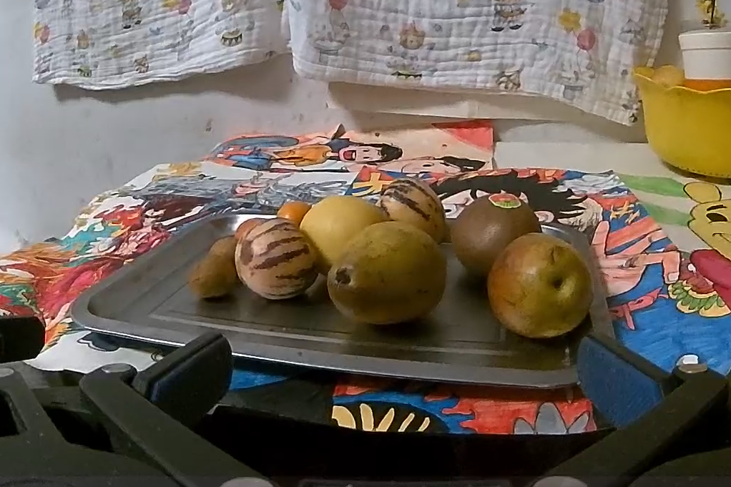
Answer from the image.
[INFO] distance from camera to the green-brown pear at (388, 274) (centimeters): 25.5
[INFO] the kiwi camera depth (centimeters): 31.1
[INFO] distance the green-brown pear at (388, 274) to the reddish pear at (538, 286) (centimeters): 7.1
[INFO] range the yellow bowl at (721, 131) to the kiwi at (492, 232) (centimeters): 29.7
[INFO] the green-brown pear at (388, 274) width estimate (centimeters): 6.1
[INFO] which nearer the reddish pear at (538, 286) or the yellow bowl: reddish pear
